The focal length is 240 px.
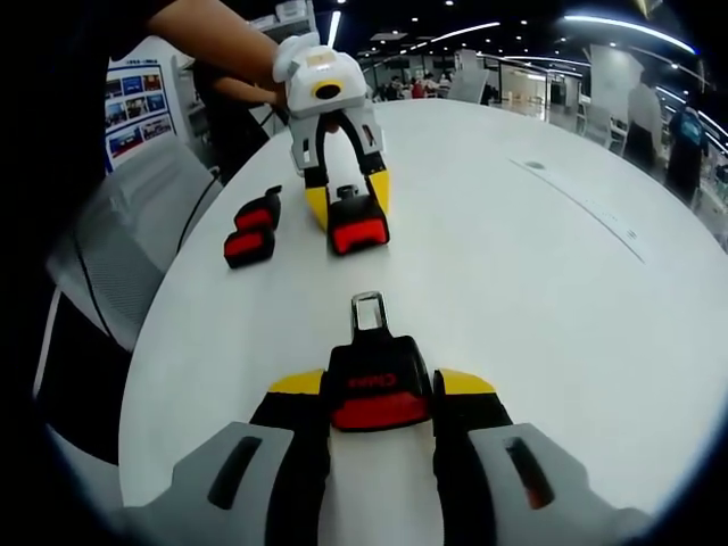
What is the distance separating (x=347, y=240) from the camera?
7.90 inches

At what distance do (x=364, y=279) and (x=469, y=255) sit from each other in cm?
9.1

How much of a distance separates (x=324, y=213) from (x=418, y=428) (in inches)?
7.97

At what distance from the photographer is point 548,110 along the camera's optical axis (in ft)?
10.382

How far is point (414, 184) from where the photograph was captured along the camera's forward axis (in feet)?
1.017

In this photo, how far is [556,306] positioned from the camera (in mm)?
138

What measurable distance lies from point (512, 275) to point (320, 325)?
0.152m

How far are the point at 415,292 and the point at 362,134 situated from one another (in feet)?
0.554

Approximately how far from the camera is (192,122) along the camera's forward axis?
1.630m

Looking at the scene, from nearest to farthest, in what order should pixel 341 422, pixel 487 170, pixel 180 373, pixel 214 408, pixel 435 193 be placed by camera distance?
pixel 341 422, pixel 214 408, pixel 180 373, pixel 435 193, pixel 487 170

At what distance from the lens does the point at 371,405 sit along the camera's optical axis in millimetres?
95

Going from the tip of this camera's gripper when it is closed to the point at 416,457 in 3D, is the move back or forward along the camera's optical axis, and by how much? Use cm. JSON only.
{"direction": "back", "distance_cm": 3.5}

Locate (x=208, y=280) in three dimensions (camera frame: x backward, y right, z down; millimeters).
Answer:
(-222, -179, 13)

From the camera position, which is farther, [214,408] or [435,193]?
[435,193]

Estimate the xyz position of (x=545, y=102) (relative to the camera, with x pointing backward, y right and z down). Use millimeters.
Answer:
(-3219, 3794, -3619)

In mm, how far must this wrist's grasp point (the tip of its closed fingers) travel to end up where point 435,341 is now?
42

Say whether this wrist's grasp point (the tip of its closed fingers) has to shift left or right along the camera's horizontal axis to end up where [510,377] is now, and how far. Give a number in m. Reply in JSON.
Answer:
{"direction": "right", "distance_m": 0.077}

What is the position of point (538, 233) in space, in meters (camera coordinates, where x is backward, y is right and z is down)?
(-0.201, 0.171, -0.036)

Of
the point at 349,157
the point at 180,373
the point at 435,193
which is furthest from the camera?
the point at 349,157

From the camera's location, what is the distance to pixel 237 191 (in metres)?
0.432

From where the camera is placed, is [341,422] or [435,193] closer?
[341,422]

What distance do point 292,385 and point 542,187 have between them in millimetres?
384

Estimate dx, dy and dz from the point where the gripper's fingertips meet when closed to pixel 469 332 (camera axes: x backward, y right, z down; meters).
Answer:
(-0.015, 0.058, -0.021)

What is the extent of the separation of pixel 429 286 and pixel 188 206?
484mm

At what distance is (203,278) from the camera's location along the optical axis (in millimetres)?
228

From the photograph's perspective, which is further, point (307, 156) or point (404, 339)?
point (307, 156)

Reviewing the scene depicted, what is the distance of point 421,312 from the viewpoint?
15.9 cm
